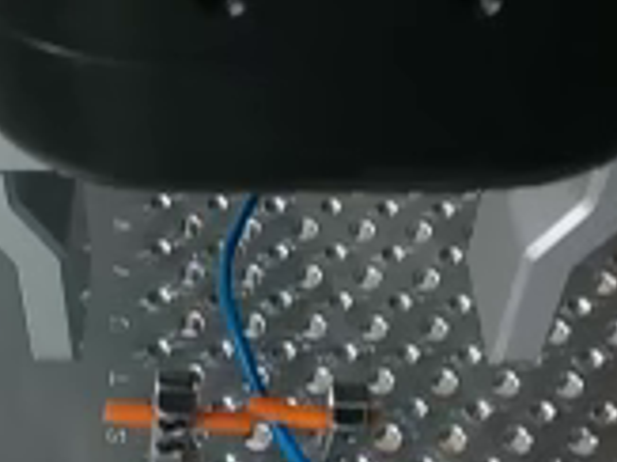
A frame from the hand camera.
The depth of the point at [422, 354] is 15 in.
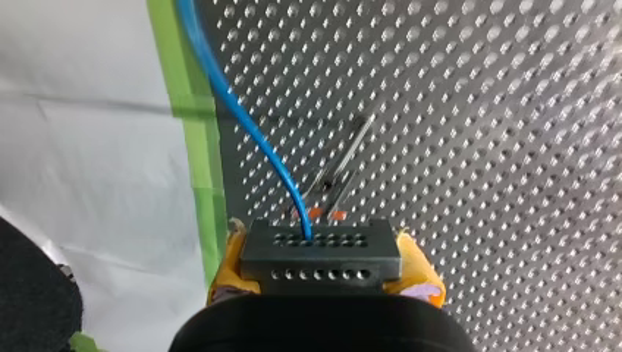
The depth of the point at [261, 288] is 5 in.
